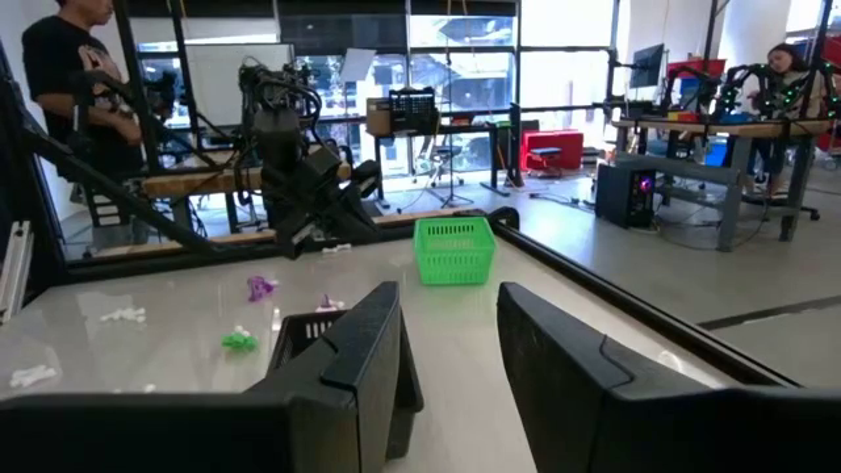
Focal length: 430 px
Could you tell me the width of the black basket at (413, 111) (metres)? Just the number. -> 0.38
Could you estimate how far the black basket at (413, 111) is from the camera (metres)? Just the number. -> 3.56
